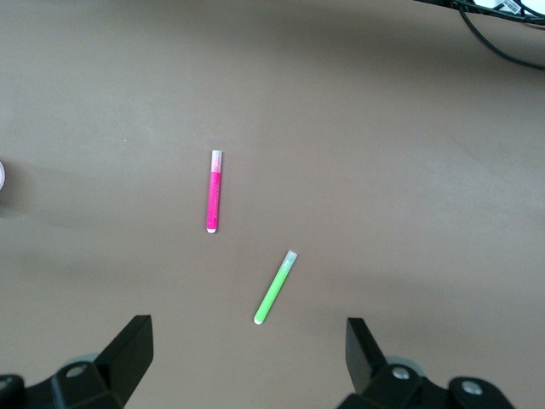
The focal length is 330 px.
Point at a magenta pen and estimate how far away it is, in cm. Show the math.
Location: (216, 153)
Edges: (211, 232), (217, 150)
Apparent size = sqrt((217 - 211)^2 + (232 - 150)^2) = 82 px
Actual size ≈ 13.2 cm
Distance from the camera = focal length * actual size / apparent size = 330 * 13.2 / 82 = 53.1 cm
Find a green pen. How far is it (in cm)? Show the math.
Location: (288, 262)
Edges: (256, 323), (293, 252)
Apparent size = sqrt((293 - 256)^2 + (323 - 252)^2) = 80 px
Actual size ≈ 13.4 cm
Distance from the camera = focal length * actual size / apparent size = 330 * 13.4 / 80 = 55.3 cm
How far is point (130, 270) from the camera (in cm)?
54.7
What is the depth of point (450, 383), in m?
0.099
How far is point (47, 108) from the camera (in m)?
0.537
